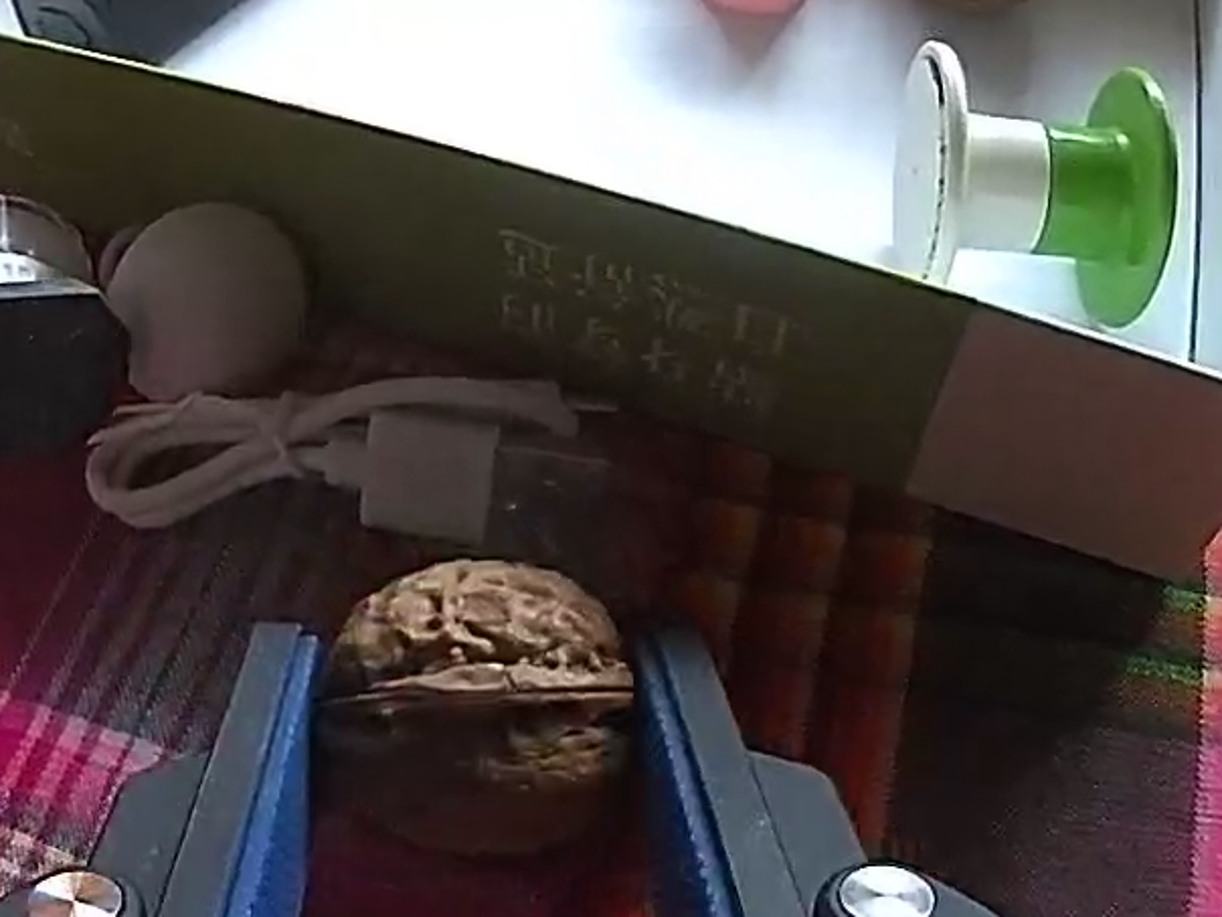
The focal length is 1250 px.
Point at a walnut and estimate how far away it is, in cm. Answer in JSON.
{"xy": [476, 687], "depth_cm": 10.6}
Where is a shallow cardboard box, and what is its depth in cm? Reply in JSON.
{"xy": [431, 148], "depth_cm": 13.1}
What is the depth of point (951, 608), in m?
0.13
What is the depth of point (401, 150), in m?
0.13
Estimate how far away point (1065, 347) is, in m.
0.11
